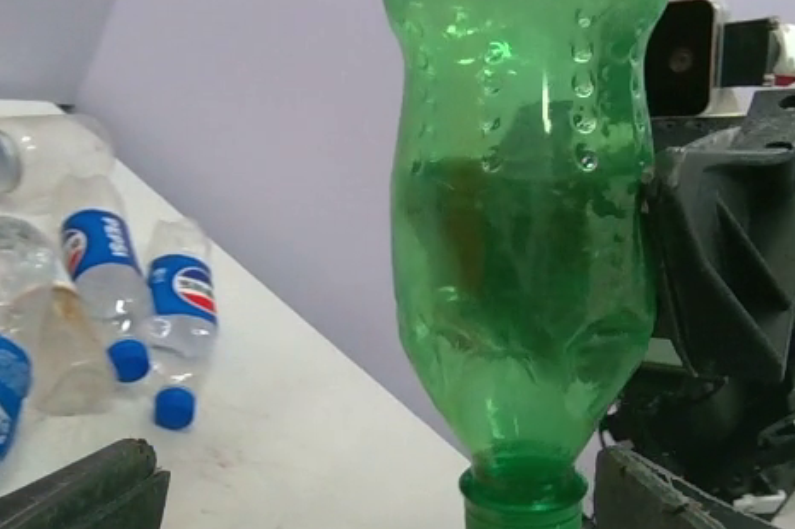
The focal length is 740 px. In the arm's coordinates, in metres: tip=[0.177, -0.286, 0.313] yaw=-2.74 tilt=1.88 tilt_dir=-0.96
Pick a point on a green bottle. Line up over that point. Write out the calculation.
Green bottle: pixel (521, 26)
Going straight down, the gripper lands: below the picture
Offset right in the picture ≈ -0.015 m
Offset up in the picture ≈ 0.054 m
Picture right, in the arm's axes = (cos(yaw), sin(yaw)) = (cos(-2.74), sin(-2.74)) = (-0.920, -0.391)
Picture up, in the arm's axes = (-sin(yaw), cos(yaw)) = (0.391, -0.920)
Move = offset right * picture right + offset up * picture up = -0.015 * (-0.920, -0.391) + 0.054 * (0.391, -0.920) = (0.035, -0.044) m
New position = tip + move = (0.177, -0.286) + (0.035, -0.044) = (0.212, -0.330) m
Distance to move = sqrt(0.035^2 + (-0.044)^2) = 0.056 m
Lined up before the move (within 0.02 m)? 0.056 >= 0.02, so no
